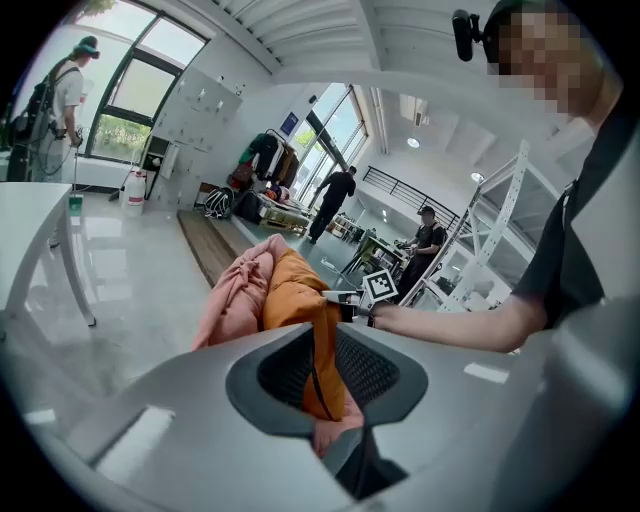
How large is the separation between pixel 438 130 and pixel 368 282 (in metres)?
6.771

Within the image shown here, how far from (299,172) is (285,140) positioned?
1325mm

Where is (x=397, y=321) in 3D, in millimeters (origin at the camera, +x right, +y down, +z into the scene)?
(176, 164, 315)

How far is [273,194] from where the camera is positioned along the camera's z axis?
2.403m

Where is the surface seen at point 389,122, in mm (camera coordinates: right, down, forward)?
(2675, -5163, 4618)

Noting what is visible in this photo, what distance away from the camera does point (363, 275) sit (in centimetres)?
296.0

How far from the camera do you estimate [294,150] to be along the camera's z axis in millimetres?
2777

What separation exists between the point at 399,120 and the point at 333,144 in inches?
117.20

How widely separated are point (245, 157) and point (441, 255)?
10.270 ft

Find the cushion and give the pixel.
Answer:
(289,300)

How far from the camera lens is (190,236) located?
138.6 cm

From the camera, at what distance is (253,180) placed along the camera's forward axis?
2.419 metres

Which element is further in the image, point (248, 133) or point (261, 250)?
point (248, 133)

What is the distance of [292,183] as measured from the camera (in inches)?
126.39

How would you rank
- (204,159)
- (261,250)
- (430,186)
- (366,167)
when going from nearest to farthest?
(261,250)
(204,159)
(430,186)
(366,167)

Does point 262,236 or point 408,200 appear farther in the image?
point 408,200

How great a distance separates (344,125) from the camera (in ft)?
13.611

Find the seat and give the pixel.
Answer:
(285, 372)

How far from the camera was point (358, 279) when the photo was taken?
255.9 cm
